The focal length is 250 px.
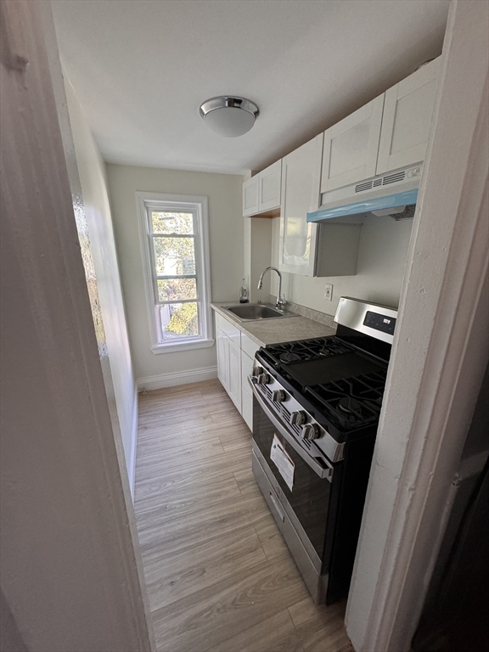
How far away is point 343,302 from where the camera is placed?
67.7 inches

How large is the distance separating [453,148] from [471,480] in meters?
0.89

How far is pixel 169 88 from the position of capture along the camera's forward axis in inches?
51.4

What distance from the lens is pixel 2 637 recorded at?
1.41 ft

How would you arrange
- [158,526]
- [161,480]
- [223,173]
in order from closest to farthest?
1. [158,526]
2. [161,480]
3. [223,173]

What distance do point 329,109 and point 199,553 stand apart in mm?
2610

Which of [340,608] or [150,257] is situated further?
[150,257]

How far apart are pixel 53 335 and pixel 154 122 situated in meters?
1.87

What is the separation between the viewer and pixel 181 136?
1.83 meters

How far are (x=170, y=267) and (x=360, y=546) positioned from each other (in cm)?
273

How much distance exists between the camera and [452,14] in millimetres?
527

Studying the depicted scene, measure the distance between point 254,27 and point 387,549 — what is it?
1.90m

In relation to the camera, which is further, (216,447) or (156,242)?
(156,242)

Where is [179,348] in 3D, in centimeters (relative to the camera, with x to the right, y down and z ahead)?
(-77, 27, 301)

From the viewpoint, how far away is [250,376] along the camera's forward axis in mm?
1572

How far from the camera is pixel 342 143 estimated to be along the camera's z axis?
4.51 feet

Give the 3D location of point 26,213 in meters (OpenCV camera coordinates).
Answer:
(-0.28, -0.14, 0.33)

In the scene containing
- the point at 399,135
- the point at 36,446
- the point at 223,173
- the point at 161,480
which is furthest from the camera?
the point at 223,173

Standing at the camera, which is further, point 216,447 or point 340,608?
point 216,447

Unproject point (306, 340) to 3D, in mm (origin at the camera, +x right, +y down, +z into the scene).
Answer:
(409, 99, 1694)

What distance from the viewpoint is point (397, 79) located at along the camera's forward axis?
4.10 ft

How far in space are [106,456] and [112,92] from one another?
69.7 inches

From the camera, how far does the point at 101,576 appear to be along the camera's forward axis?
484 millimetres
